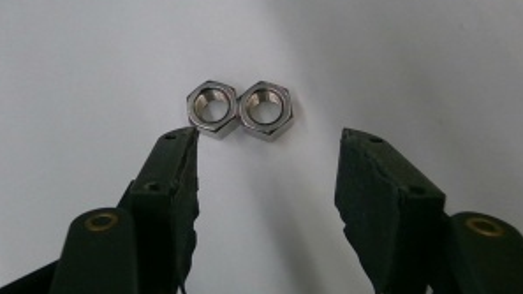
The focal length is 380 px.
Prompt: How far away does the nut at (265, 92) sit from the point where this was shot, in centimetres?
Response: 16.0 cm.

Prompt: How much jaw opening does the nut at (265, 92) require, in centimetres?
Response: 2.3 cm.

